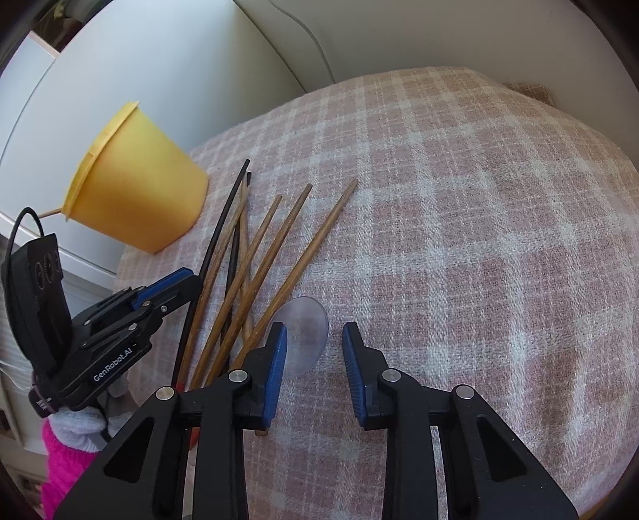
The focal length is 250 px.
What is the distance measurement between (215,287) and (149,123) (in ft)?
0.595

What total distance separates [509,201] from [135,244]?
349 mm

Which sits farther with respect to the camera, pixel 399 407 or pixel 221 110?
pixel 221 110

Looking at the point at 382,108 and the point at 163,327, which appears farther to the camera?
the point at 163,327

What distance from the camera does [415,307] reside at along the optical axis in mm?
112

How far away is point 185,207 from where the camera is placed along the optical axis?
0.221m

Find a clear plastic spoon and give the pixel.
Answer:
(304, 334)

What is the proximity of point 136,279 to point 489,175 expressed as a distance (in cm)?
39.3

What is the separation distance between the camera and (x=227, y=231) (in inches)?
7.59

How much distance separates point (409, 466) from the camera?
4.1cm

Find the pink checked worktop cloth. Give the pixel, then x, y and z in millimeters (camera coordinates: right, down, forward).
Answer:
(459,224), at (77, -22, 115)

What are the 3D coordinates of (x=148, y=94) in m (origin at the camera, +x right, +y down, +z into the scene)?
(-0.309, -0.315, 0.288)

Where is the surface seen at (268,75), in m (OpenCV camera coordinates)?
(-0.105, -0.415, 0.413)

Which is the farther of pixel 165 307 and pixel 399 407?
pixel 165 307

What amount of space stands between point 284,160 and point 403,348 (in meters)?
0.179

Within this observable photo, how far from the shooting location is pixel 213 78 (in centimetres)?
35.0

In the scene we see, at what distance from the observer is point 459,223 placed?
115 mm

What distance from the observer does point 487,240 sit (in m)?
0.104

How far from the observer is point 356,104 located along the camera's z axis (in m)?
0.194
